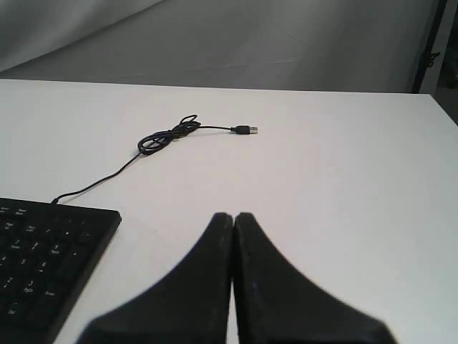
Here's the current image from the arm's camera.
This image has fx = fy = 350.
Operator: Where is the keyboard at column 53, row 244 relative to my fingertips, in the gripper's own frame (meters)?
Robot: left: 0.159 m, then down: 0.113 m, then forward: 0.178 m
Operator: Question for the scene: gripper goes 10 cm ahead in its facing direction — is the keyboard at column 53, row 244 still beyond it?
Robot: yes
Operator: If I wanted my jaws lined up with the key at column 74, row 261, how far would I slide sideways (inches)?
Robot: left: 5.3 in
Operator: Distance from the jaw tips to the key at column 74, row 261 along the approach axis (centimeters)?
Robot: ~15.9 cm
